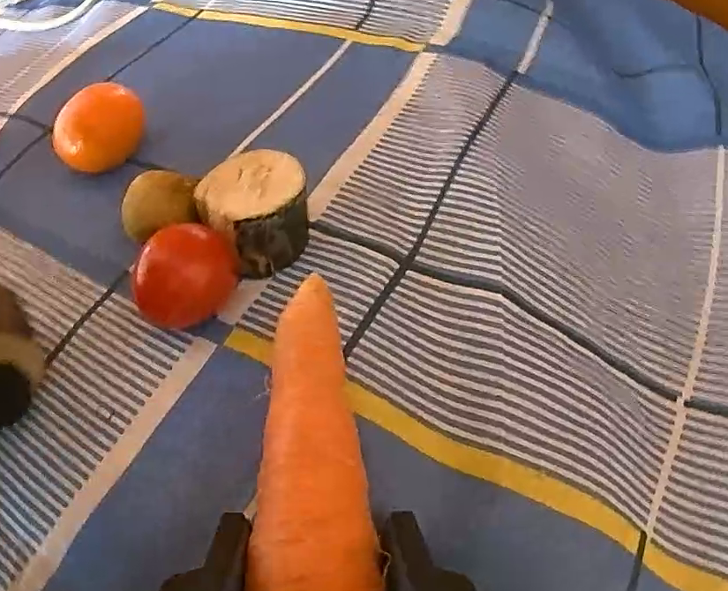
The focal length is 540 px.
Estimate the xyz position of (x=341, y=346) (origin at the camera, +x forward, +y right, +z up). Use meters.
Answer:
(0.142, -0.006, -0.013)

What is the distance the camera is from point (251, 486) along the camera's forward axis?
0.404ft

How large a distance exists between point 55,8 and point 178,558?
1.198 ft

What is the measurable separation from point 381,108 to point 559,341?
0.114 m

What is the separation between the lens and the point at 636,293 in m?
0.153

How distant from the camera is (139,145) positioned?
199 mm

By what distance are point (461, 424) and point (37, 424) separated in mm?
117

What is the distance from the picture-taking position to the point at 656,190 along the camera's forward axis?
0.176 meters

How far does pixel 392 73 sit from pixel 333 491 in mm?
175

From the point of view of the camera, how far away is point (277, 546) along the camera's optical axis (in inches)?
3.81

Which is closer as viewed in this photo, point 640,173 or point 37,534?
point 37,534

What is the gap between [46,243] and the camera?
0.172 metres

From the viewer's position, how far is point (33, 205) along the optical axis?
0.600 ft

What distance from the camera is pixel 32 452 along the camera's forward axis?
0.126 metres

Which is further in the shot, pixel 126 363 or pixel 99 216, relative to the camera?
pixel 99 216

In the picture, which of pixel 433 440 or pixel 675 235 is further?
pixel 675 235

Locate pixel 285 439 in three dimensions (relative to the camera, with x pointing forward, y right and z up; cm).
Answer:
(11.5, -1.7, -3.2)

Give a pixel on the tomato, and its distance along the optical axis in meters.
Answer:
(184,276), 0.141 meters

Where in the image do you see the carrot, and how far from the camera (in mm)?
(315, 501), 104 mm
